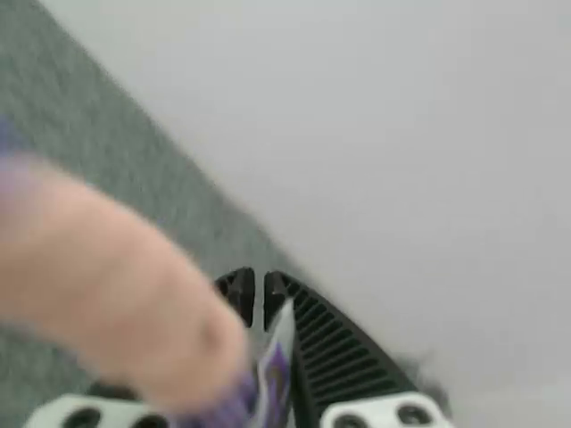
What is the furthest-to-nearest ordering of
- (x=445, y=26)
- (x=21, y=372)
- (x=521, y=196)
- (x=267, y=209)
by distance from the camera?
(x=267, y=209) → (x=521, y=196) → (x=445, y=26) → (x=21, y=372)

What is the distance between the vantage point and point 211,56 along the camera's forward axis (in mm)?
346

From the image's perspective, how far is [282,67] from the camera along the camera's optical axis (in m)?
0.337

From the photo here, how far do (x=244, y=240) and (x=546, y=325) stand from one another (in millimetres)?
341

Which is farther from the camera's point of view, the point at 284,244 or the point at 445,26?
the point at 284,244

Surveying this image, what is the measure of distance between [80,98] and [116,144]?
4.6 centimetres

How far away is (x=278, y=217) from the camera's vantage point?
0.432 meters

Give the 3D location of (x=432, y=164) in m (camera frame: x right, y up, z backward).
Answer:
(0.122, 0.044, -0.354)

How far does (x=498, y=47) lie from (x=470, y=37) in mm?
21

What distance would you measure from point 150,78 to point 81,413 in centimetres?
35.2

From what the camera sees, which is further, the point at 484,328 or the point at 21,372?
the point at 484,328

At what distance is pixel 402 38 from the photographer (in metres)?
0.301

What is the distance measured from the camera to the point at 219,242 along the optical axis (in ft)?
1.258

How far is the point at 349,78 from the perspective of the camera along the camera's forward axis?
0.328 meters

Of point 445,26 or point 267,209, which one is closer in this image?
point 445,26

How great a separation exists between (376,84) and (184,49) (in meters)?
0.167

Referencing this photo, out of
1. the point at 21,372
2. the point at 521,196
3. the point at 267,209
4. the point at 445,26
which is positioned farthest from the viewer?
the point at 267,209

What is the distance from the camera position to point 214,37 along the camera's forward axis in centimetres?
33.5

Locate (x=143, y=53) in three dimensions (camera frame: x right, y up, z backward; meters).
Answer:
(-0.133, 0.143, -0.357)

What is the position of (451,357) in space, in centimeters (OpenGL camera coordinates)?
(19.9, -18.0, -51.2)

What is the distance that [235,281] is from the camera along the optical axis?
0.398 feet

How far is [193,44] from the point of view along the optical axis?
13.52 inches

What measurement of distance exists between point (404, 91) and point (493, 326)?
29.8cm
